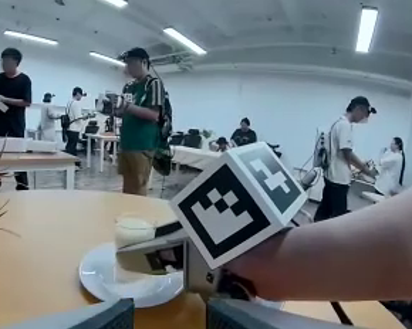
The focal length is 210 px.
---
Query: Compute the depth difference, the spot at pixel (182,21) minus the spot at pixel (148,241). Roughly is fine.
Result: 4.3 metres
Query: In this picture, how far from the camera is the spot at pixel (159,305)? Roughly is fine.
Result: 0.2 metres
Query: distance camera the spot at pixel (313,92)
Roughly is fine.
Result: 4.7 metres
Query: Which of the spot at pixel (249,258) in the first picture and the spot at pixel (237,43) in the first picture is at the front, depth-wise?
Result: the spot at pixel (249,258) in the first picture
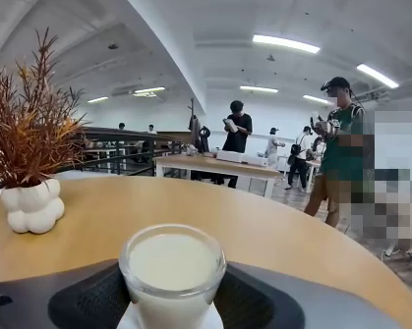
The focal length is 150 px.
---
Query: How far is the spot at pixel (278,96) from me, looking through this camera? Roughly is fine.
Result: 5.8 metres
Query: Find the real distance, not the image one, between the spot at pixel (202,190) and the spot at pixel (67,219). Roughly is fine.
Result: 0.4 metres
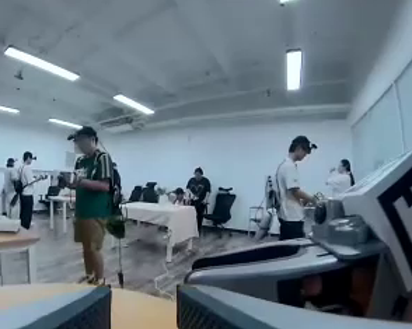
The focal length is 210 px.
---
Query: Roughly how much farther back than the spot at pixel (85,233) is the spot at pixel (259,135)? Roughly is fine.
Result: 3.6 metres
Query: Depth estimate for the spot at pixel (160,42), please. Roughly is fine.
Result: 3.6 metres
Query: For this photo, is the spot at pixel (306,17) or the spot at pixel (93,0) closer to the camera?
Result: the spot at pixel (93,0)
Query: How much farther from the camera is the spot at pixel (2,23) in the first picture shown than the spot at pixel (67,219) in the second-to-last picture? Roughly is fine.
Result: 3.0 metres
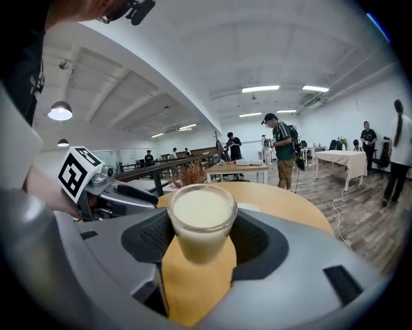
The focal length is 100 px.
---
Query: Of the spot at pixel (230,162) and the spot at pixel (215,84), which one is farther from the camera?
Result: the spot at pixel (215,84)
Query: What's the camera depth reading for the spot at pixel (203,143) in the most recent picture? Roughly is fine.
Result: 6.1 metres
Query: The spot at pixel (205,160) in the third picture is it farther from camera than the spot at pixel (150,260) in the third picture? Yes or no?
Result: yes
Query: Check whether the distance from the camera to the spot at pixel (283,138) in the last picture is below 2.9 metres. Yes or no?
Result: yes
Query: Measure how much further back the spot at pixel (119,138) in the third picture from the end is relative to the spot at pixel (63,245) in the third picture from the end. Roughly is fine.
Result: 1.1 metres
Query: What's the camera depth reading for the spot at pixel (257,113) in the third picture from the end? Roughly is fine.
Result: 6.1 metres
